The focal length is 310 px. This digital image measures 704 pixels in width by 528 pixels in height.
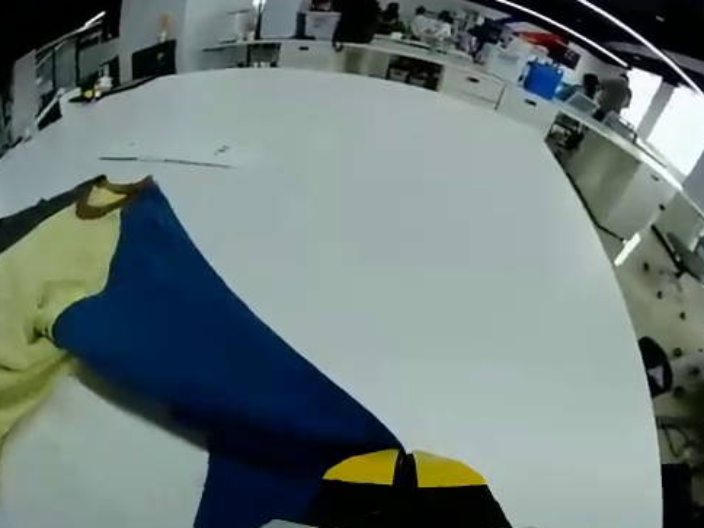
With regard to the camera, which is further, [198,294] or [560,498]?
[198,294]

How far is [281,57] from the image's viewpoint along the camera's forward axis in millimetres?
1858

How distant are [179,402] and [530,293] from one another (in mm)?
247

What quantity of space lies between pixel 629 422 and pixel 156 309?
1.085ft

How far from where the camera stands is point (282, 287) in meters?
0.196

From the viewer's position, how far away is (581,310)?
204mm

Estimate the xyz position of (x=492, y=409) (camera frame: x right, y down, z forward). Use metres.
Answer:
(0.076, 0.079, 0.142)

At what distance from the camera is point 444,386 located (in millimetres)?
153

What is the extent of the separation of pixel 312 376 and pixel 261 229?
13.3 centimetres

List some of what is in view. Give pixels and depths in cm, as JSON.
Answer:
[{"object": "blue sleeve", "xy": [200, 351], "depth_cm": 14.8}]

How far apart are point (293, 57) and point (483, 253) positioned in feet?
7.448

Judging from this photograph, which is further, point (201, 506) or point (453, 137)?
point (453, 137)

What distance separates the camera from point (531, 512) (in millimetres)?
96

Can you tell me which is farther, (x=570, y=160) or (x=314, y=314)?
(x=570, y=160)

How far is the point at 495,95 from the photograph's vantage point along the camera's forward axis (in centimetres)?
164.8

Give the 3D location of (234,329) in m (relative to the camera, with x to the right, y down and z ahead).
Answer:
(-0.067, 0.035, 0.163)

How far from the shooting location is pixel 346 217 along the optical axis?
25.3 cm

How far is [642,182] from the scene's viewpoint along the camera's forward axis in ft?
5.122
